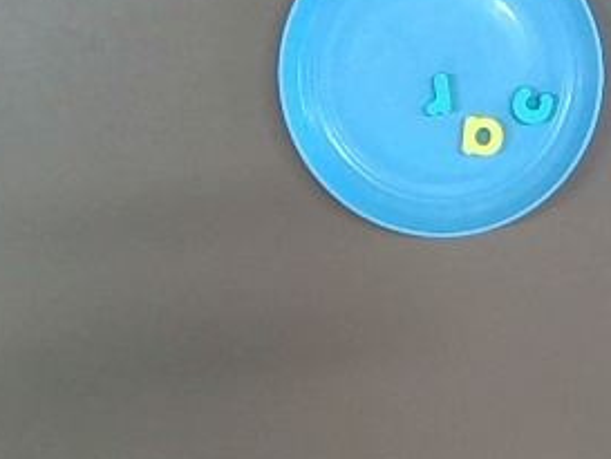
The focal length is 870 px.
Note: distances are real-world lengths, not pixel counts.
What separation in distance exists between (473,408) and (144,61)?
12.43 inches

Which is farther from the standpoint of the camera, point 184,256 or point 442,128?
point 184,256

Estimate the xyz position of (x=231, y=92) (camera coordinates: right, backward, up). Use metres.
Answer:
(-0.046, -0.568, 0.088)

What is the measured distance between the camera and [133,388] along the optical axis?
628 millimetres

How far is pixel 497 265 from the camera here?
0.56 m

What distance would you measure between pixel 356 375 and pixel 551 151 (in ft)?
0.66

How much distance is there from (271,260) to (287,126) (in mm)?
98

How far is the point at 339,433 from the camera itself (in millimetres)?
608

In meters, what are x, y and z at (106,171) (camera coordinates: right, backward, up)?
(-0.128, -0.595, 0.039)

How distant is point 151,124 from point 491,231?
232 mm

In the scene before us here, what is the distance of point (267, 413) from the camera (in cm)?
61.4

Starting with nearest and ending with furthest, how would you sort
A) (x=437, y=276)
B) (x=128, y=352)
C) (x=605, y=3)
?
(x=605, y=3), (x=437, y=276), (x=128, y=352)

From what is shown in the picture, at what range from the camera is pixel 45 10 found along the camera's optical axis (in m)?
0.58

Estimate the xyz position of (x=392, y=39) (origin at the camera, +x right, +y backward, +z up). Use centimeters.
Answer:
(5.5, -53.5, 11.9)

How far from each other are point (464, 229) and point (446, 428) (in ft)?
0.48

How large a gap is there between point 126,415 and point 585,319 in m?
0.32

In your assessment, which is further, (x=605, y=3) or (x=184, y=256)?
(x=184, y=256)

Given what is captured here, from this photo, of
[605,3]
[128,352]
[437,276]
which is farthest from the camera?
[128,352]

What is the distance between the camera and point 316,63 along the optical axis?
0.54 metres

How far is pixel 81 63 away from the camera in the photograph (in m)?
0.58

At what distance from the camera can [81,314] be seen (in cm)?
62.2

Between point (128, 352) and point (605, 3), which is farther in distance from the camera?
point (128, 352)

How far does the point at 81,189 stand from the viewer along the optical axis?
1.974 feet
